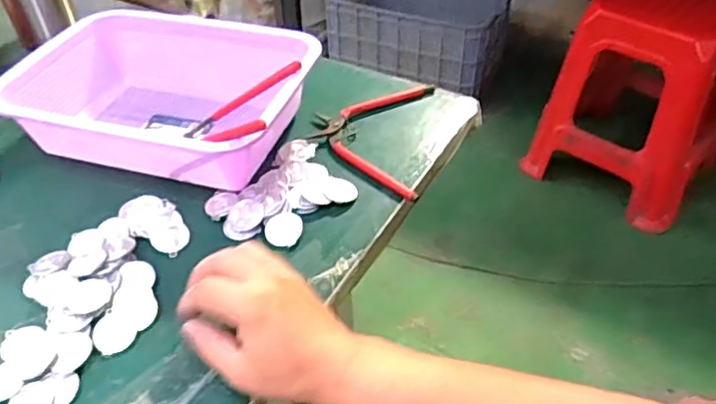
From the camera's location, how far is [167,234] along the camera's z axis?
482 mm

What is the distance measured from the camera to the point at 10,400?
1.261 ft

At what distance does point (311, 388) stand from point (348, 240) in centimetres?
15.6

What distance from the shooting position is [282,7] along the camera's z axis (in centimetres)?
184.1

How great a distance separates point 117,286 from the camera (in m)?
0.441

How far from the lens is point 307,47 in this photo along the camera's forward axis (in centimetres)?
56.5

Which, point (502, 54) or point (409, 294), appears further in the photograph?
point (502, 54)

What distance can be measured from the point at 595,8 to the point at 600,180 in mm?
422

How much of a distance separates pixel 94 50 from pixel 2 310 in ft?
0.976

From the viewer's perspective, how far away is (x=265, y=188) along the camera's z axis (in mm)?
513

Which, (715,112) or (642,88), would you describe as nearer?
(715,112)

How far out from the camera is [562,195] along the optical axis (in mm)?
1585

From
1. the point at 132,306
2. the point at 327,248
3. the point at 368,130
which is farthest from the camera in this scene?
the point at 368,130

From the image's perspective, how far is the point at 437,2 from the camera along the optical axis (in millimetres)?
2066

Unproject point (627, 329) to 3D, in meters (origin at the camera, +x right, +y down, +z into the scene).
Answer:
(0.614, 0.290, 1.390)

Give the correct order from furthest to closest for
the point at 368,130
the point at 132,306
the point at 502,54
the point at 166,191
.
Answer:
the point at 502,54
the point at 368,130
the point at 166,191
the point at 132,306

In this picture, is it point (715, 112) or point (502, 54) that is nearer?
point (715, 112)

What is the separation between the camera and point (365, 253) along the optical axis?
1.554 ft

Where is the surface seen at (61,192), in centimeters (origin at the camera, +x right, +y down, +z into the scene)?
(-26.4, -0.9, 53.2)

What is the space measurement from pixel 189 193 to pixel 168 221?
0.042m

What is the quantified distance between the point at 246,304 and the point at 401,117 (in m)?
0.302

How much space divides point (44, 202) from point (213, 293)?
0.805 feet

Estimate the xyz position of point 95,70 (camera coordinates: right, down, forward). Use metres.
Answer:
(-0.274, -0.137, 0.622)
